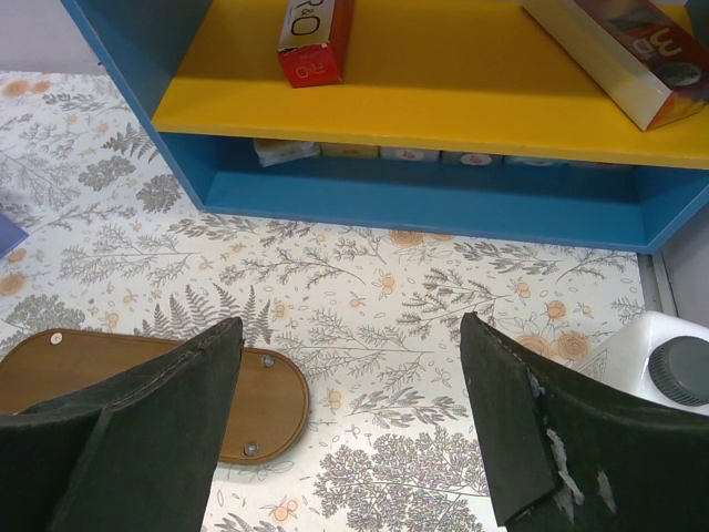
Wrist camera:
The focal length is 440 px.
Input: In terms of depth, which comes first from the camera: pixel (90, 330) or pixel (480, 328)?
Output: pixel (480, 328)
Input: In terms of depth, which comes first from the camera: pixel (553, 212) or pixel (186, 109)?
Output: pixel (186, 109)
Input: In terms of depth, which comes first from the camera: pixel (587, 306) or pixel (58, 17)?
Output: pixel (587, 306)
Input: Say how far pixel (553, 212) is from pixel (587, 306). In cm, please.
Output: around 10.9 centimetres
Input: Estimate the distance between the camera and pixel (318, 439). In cm, please.
Output: around 39.2 centimetres
